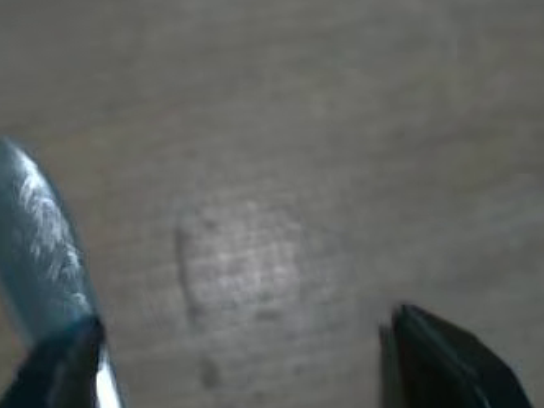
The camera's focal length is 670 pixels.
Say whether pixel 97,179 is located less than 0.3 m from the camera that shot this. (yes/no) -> Yes
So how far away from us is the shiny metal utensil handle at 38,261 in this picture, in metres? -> 0.108
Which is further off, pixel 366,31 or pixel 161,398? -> pixel 366,31
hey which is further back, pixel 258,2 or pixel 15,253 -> pixel 258,2
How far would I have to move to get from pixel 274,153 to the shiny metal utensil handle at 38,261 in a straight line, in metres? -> 0.047
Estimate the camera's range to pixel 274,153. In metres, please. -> 0.127
